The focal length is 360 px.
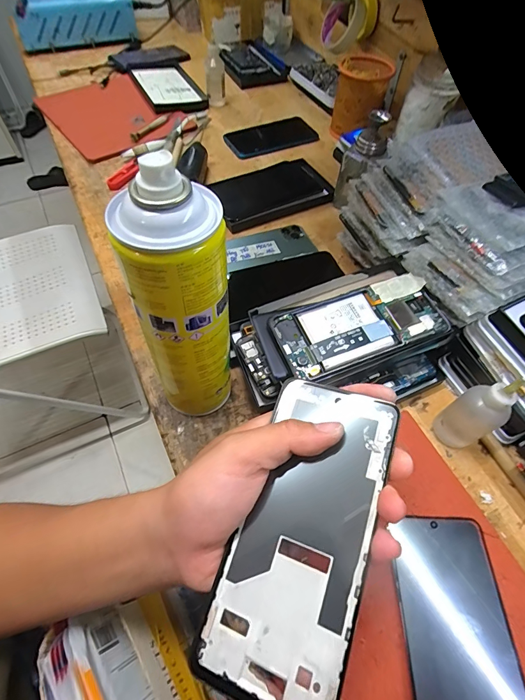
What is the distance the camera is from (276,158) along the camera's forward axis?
0.555m

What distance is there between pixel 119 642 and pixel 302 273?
38.8 centimetres

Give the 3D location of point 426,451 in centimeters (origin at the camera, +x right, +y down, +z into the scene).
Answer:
(15.1, 9.3, 33.2)

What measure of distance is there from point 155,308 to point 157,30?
29.77 inches

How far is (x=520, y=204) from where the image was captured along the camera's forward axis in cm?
29.9

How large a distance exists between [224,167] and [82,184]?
0.204m

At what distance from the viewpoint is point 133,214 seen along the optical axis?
0.184 metres

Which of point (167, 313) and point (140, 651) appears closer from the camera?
point (167, 313)

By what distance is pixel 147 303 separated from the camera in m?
0.213

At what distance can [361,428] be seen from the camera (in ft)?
0.708

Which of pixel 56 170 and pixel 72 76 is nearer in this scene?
pixel 72 76

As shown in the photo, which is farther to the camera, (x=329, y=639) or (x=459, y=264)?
(x=459, y=264)

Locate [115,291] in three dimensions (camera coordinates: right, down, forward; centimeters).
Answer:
(-17.1, -6.8, 42.1)

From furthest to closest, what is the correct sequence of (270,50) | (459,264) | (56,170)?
(56,170) → (270,50) → (459,264)

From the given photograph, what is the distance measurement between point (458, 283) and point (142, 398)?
96.3cm

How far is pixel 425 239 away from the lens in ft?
1.146

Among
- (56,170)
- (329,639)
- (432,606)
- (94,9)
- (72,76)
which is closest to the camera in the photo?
(329,639)

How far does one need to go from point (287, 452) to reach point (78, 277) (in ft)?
2.503

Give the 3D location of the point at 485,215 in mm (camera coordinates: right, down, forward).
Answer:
(186, -112, 299)

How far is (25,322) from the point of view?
0.730m

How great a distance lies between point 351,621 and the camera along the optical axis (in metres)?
0.178

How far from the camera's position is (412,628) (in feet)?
0.829

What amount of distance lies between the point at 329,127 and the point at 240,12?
315mm
